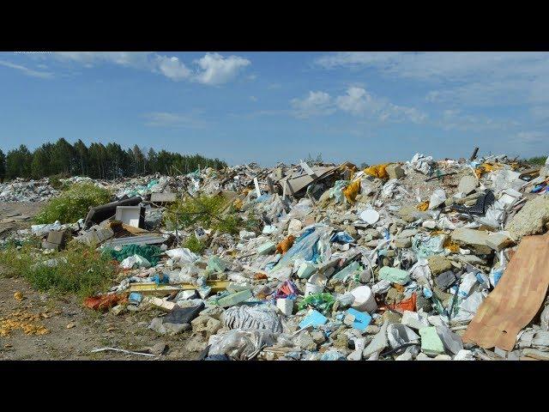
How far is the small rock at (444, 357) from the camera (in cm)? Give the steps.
Opposite edges: (434, 358), (451, 358)
Real size: about 18.5 cm
Size in the image = 451 - 434 = 17 px
Focal length: about 430 px
Distance = focal length * real size / size in the image = 430 * 18.5 / 17 = 467.9 cm
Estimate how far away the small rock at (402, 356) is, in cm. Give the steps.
Opposite edges: (395, 358), (411, 356)
Real size: about 18.2 cm
Size in the image = sqrt((411 - 395)^2 + (358 - 356)^2) = 16 px
Distance = focal length * real size / size in the image = 430 * 18.2 / 16 = 489.1 cm
